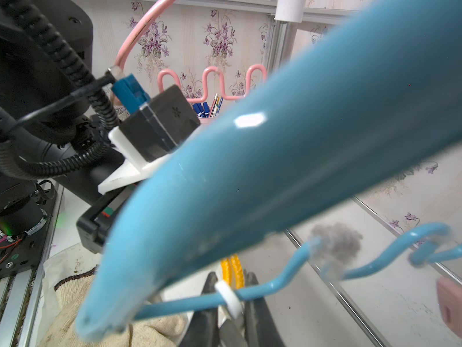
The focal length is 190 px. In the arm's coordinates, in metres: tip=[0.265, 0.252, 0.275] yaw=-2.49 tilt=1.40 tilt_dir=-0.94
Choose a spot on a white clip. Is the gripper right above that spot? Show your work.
White clip: pixel (227, 295)
Where the gripper would land: below the picture
Gap right in the picture ~ -0.002 m
Gap up in the picture ~ -0.011 m, ignoring height (the point only appears above the landing spot because of the viewpoint)
Picture right, in the arm's axes = (cos(yaw), sin(yaw)) = (cos(-2.49), sin(-2.49)) = (-0.795, -0.606)
Picture up, in the arm's axes = (-sin(yaw), cos(yaw)) = (0.606, -0.795)
Move = gap right * picture right + gap up * picture up = -0.002 * (-0.795, -0.606) + (-0.011) * (0.606, -0.795) = (-0.005, 0.010) m
Goal = tip + move = (0.265, 0.252) + (-0.005, 0.010) = (0.260, 0.262) m
Distance to move = sqrt((-0.005)**2 + 0.010**2) = 0.011 m
Lined up (within 0.02 m)? 0.011 < 0.02, so yes
